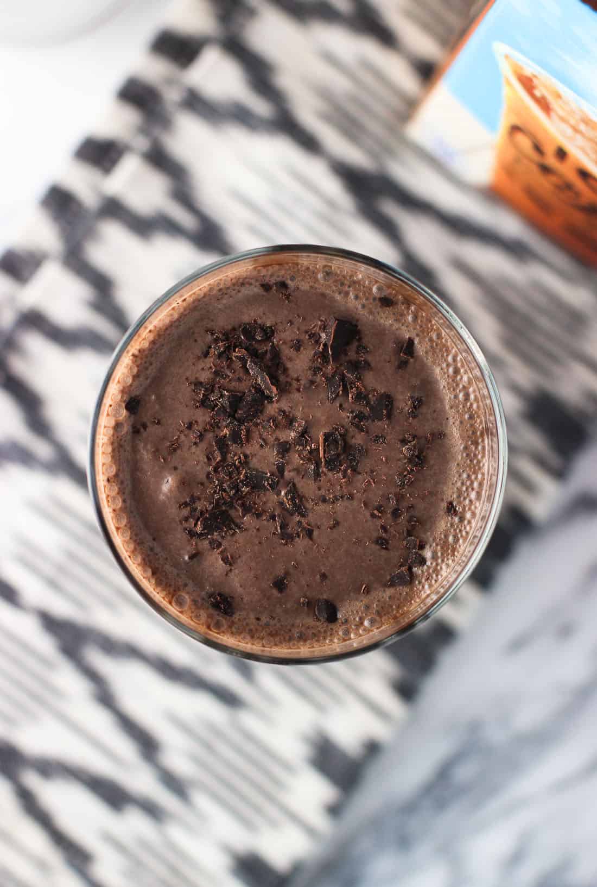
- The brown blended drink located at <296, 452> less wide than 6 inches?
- yes
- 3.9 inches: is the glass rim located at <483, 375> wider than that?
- no
